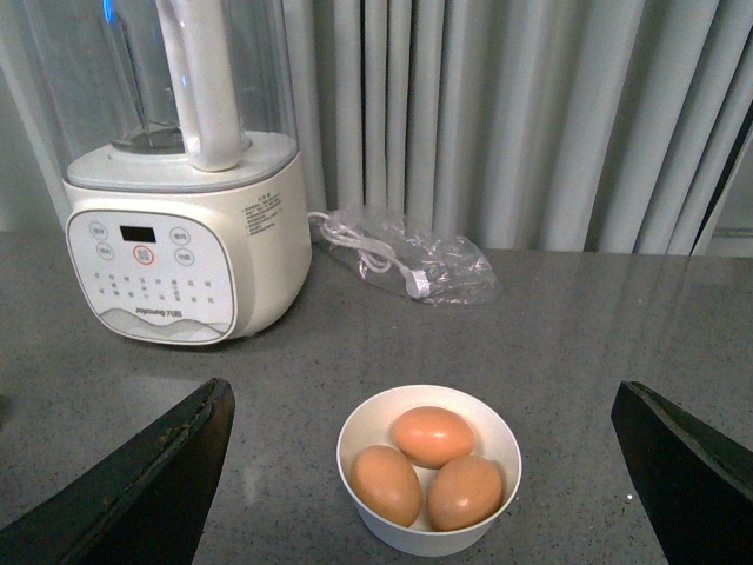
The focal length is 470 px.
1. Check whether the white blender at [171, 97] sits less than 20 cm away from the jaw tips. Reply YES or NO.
NO
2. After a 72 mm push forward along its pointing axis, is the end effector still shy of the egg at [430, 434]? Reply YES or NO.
YES
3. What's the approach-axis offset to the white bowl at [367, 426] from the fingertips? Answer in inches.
6.5 in
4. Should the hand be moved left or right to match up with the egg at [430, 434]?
right
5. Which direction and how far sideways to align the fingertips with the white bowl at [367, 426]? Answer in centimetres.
1.6 cm to the left
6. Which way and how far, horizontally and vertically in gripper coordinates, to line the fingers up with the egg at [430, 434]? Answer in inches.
1.1 in to the right, 7.0 in down
